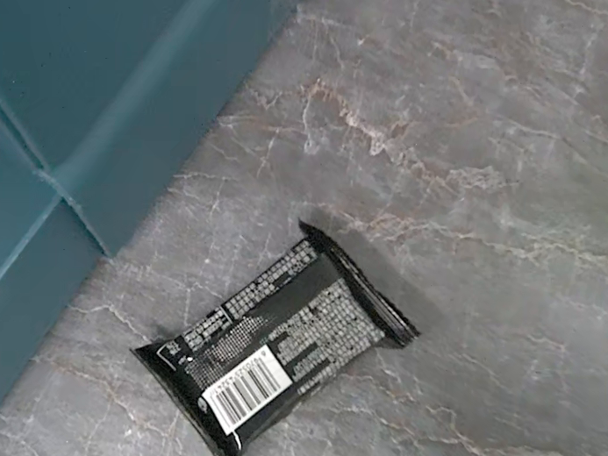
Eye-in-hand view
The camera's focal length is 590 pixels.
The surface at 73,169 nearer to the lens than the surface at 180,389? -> Yes
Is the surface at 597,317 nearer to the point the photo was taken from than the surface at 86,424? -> No
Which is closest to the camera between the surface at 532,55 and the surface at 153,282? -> The surface at 153,282
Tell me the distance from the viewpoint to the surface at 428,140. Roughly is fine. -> 237 mm
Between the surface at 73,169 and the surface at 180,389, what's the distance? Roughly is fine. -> 82 mm
